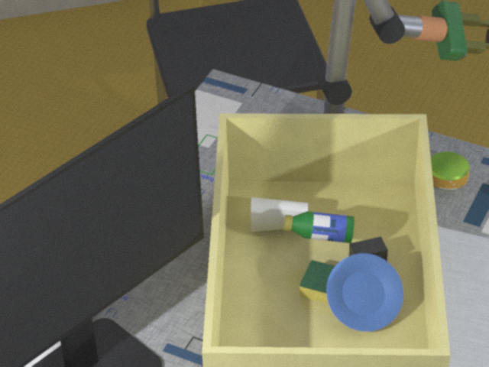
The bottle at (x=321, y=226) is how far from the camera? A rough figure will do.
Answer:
Roughly 8 feet.
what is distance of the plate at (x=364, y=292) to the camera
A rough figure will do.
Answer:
Maybe 8 feet.
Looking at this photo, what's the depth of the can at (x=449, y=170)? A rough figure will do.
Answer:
It's roughly 9 feet from the lens.
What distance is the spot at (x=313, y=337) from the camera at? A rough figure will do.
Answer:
About 8 feet.
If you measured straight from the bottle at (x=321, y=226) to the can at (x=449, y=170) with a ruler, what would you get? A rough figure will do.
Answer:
Looks like 1 foot.
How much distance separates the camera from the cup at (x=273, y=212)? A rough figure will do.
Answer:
It's roughly 8 feet from the lens.
